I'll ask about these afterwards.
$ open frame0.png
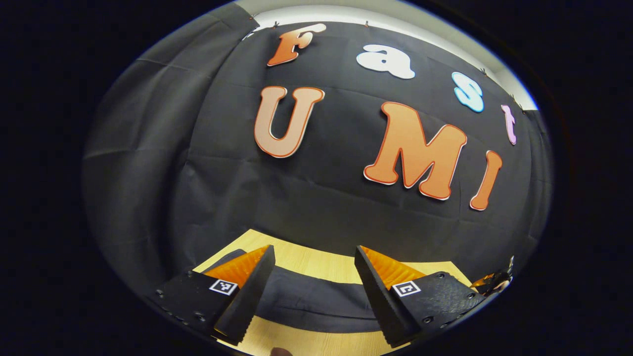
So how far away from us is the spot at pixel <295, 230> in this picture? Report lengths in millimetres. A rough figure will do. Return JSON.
{"value_mm": 661}
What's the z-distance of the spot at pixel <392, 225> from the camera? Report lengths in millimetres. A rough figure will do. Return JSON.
{"value_mm": 553}
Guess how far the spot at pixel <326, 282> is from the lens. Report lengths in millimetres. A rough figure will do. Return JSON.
{"value_mm": 421}
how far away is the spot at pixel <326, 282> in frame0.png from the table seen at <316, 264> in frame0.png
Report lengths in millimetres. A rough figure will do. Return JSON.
{"value_mm": 143}
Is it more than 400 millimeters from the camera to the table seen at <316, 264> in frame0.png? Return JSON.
{"value": true}
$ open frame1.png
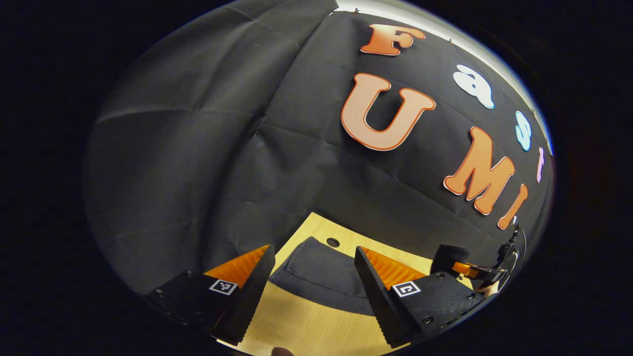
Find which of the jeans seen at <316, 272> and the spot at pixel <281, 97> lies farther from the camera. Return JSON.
{"value": "spot at pixel <281, 97>"}
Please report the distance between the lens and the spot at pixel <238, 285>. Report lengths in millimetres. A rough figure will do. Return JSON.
{"value_mm": 71}
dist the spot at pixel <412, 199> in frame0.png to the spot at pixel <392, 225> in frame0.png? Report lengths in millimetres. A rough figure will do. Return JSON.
{"value_mm": 139}
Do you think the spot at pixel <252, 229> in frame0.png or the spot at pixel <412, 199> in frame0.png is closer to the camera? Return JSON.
{"value": "spot at pixel <412, 199> in frame0.png"}
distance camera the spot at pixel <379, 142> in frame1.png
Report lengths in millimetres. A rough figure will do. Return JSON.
{"value_mm": 534}
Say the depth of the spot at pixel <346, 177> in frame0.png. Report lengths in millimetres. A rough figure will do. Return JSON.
{"value_mm": 543}
